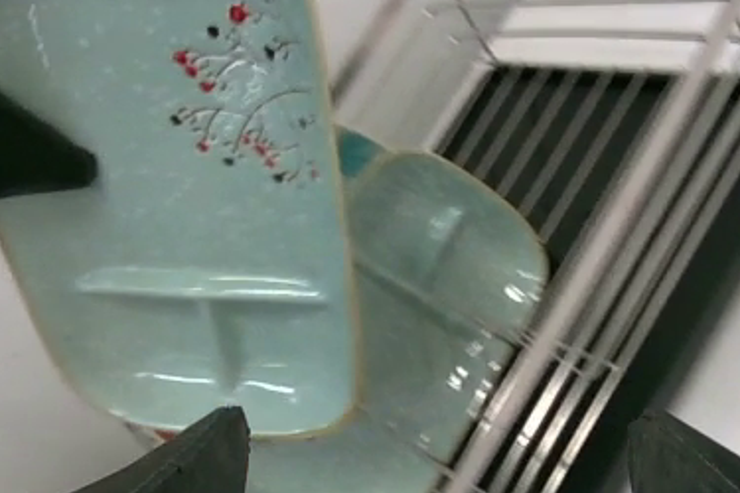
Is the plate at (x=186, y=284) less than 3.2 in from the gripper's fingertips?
nope

